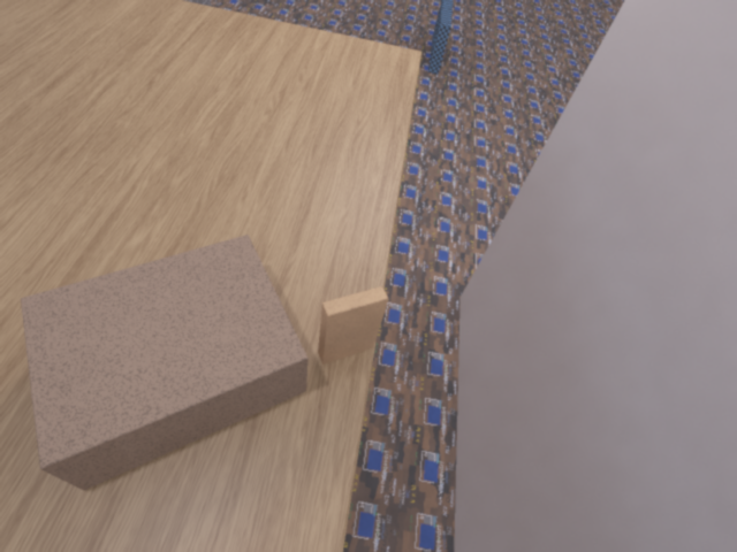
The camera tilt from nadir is 37 degrees.
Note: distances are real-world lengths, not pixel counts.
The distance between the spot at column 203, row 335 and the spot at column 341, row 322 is 4.6 in.
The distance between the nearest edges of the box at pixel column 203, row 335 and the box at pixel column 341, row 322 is 1.0 in.
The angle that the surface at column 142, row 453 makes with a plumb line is 0 degrees.
